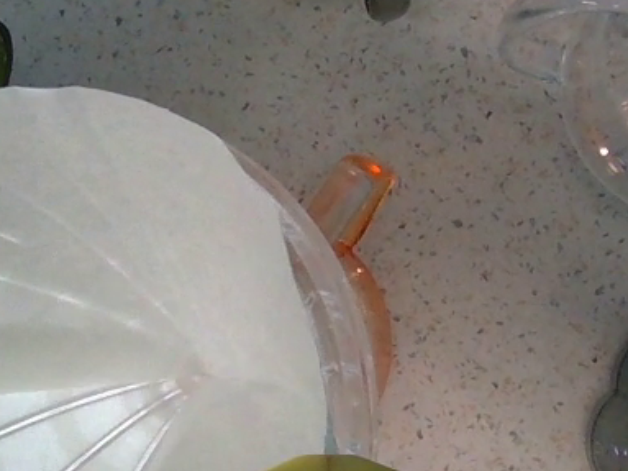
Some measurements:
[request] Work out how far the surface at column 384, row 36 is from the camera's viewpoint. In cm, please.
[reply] 28.1 cm
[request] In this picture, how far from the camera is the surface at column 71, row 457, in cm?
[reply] 13.1 cm
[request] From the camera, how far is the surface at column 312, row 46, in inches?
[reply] 11.2 in
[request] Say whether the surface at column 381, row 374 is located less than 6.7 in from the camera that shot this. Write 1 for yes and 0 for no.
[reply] 0
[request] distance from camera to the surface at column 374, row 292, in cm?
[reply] 25.8 cm
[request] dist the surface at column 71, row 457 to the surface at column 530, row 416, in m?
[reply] 0.185 m
